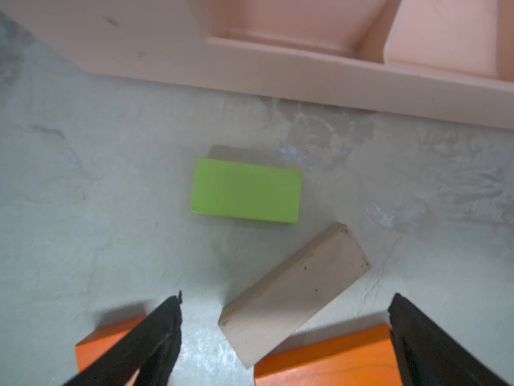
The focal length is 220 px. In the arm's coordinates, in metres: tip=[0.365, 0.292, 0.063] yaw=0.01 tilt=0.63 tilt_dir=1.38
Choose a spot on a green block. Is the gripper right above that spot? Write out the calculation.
Green block: at (242, 190)
Going straight down, the gripper lands at: (280, 295)
Error right in the image ~ -0.023 m
Error up in the image ~ 0.054 m
Image right, in the arm's axes = (cos(yaw), sin(yaw)) = (cos(0.01), sin(0.01)) = (1.000, 0.010)
Image up, in the arm's axes = (-sin(yaw), cos(yaw)) = (-0.010, 1.000)
Move = error right * image right + error up * image up = -0.023 * (1.000, 0.010) + 0.054 * (-0.010, 1.000) = (-0.024, 0.054) m
New position = tip + move = (0.365, 0.292) + (-0.024, 0.054) = (0.341, 0.346) m
Distance to move = sqrt((-0.024)**2 + 0.054**2) = 0.059 m
Lined up (within 0.02 m)? 0.059 >= 0.02, so no
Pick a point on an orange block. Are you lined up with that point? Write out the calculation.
Orange block: at (349, 359)
Going straight down, the gripper lands at: (280, 295)
Error right in the image ~ 0.042 m
Error up in the image ~ -0.036 m
Image right, in the arm's axes = (cos(yaw), sin(yaw)) = (cos(0.01), sin(0.01)) = (1.000, 0.010)
Image up, in the arm's axes = (-sin(yaw), cos(yaw)) = (-0.010, 1.000)
Move = error right * image right + error up * image up = 0.042 * (1.000, 0.010) + (-0.036) * (-0.010, 1.000) = (0.042, -0.036) m
New position = tip + move = (0.365, 0.292) + (0.042, -0.036) = (0.407, 0.256) m
Distance to move = sqrt(0.042**2 + (-0.036)**2) = 0.055 m
Lined up (within 0.02 m)? 0.055 >= 0.02, so no
